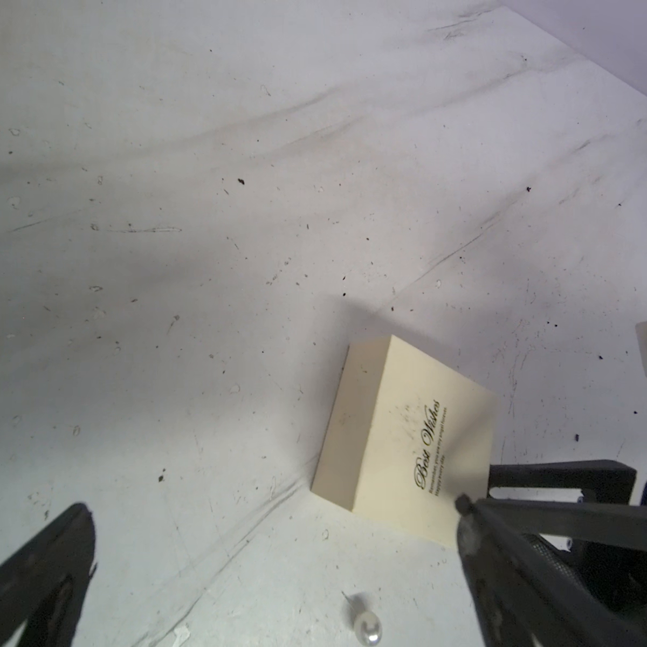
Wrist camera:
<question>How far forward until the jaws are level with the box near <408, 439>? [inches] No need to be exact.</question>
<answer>3 in</answer>
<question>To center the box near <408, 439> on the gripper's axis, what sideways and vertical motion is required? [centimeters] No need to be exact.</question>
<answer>right 6 cm, down 4 cm</answer>
